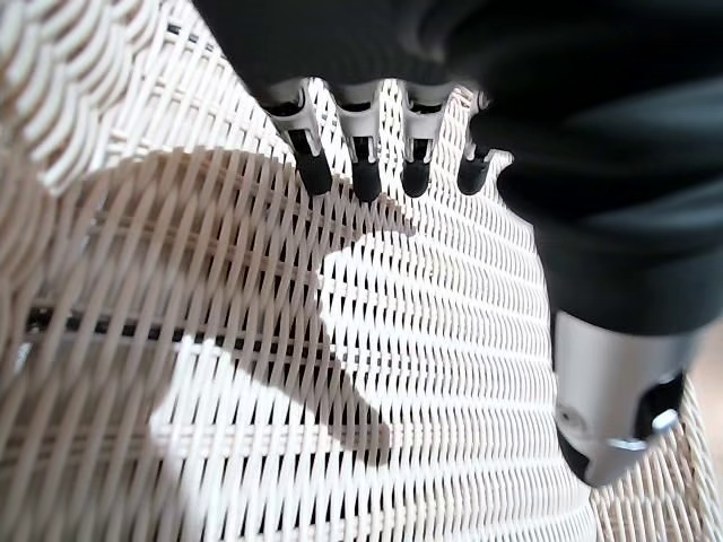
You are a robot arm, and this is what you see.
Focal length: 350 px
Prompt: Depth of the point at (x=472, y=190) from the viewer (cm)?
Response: 16.4 centimeters.

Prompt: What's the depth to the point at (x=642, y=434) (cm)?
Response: 6.9 centimeters.

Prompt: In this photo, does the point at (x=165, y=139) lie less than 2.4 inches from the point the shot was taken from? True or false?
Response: False.

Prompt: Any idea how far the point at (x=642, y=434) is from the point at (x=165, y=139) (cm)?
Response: 14.3 centimeters.

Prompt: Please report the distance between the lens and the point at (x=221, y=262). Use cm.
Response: 10.9 centimeters.

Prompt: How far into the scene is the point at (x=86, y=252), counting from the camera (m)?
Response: 0.089 meters.

